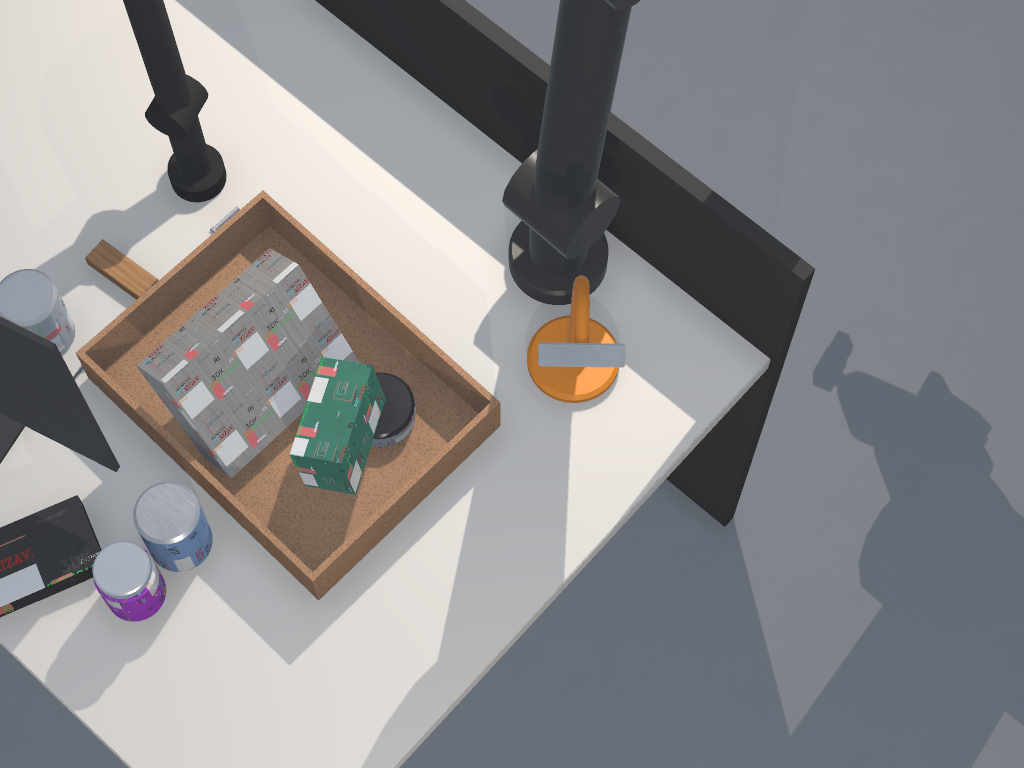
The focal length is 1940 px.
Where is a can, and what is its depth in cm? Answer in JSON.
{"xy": [37, 306], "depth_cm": 224.6}
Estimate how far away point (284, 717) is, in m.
2.17
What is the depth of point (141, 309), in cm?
229.7
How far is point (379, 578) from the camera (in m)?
2.23
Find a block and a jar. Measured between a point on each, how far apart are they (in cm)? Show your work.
Block: at (120, 269), depth ≈ 236.5 cm
Jar: at (129, 581), depth ≈ 212.8 cm
Gap across the image ≈ 36.2 cm
Depth gap = 236.5 − 212.8 = 23.7 cm
Distance = √(gap across the image² + depth gap²) = √(36.2² + 23.7²) = 43.3 cm
